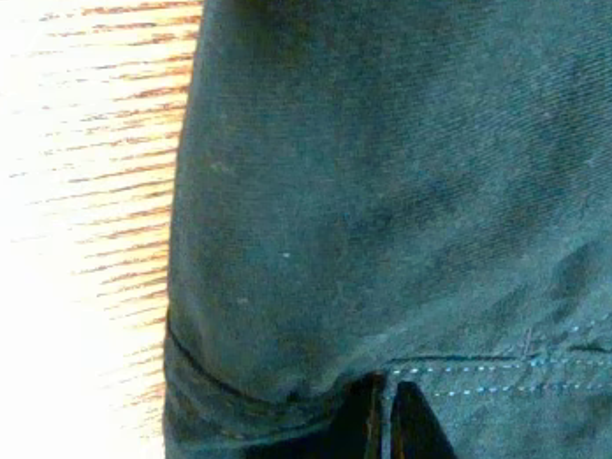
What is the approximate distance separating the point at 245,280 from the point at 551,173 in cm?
5.7

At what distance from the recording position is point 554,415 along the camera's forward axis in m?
0.138

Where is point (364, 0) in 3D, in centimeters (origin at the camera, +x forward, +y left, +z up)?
(7.5, -0.8, 3.1)

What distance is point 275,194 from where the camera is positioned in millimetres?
88

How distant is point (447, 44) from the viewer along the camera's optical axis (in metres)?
0.080

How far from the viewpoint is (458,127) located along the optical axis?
0.087 m

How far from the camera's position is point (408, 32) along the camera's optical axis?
0.078 m

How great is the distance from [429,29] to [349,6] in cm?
1.2

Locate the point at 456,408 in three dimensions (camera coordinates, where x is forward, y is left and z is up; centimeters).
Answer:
(12.6, -3.4, -4.0)

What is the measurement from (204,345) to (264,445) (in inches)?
0.89

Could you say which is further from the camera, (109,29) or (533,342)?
(533,342)

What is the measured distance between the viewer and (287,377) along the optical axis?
102 millimetres

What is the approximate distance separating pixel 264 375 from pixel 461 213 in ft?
0.144

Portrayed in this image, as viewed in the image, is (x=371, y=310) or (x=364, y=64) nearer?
(x=364, y=64)

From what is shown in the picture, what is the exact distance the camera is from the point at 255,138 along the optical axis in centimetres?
8.4

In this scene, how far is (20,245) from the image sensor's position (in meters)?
0.090

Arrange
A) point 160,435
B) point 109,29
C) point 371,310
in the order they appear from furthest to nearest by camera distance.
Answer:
point 160,435
point 371,310
point 109,29

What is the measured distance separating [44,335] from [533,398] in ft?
0.343

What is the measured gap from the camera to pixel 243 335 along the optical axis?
0.323 ft

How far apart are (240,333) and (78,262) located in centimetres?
2.7

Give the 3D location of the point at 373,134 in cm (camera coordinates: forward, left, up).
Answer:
(8.5, -1.0, 1.4)

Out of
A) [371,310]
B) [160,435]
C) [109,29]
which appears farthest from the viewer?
[160,435]
